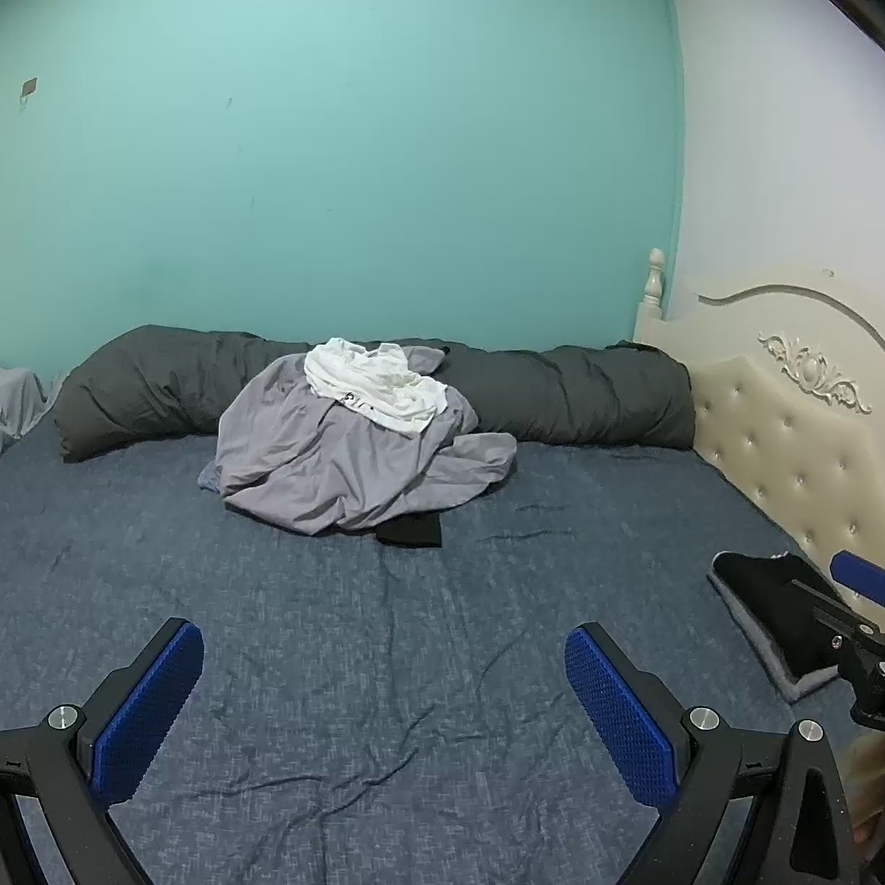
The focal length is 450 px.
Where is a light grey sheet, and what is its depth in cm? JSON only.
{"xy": [299, 459], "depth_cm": 79.6}
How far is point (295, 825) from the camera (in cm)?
35.0
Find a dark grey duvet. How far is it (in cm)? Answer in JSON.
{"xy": [383, 751], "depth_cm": 43.8}
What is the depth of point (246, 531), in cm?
74.9
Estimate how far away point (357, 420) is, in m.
0.83
